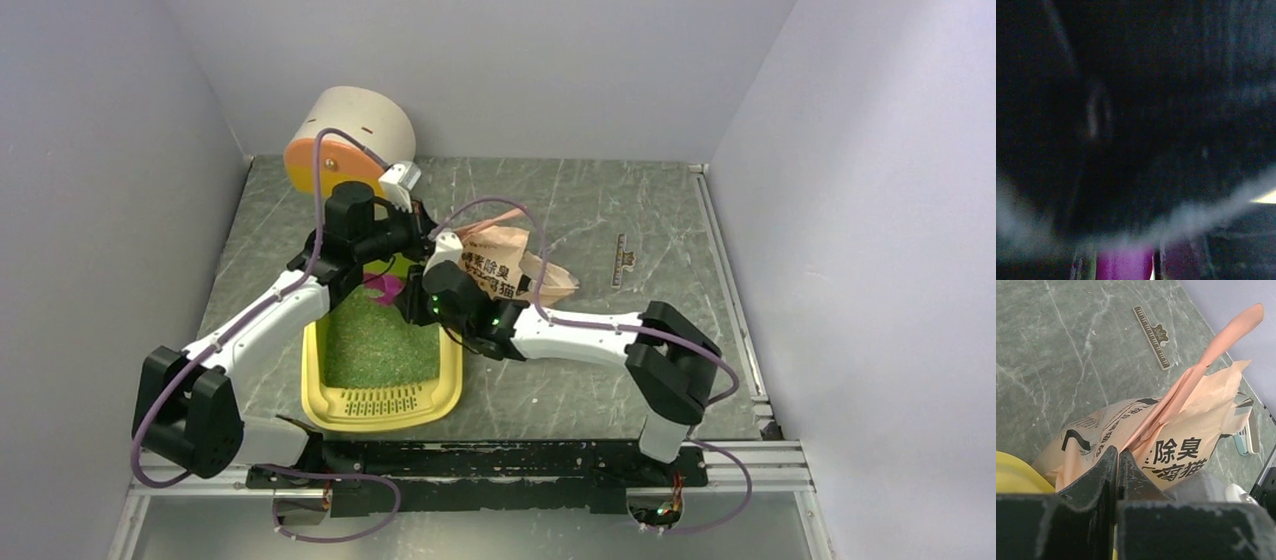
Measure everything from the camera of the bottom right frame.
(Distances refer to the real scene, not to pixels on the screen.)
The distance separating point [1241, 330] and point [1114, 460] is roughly 114 millimetres.
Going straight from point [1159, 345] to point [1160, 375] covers 70 millimetres.
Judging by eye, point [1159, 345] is 532 millimetres from the camera.
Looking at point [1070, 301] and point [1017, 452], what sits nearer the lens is point [1017, 452].
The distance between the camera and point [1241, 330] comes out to 158 millimetres.
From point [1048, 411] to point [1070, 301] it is 221 millimetres.
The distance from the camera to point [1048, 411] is 367 millimetres.
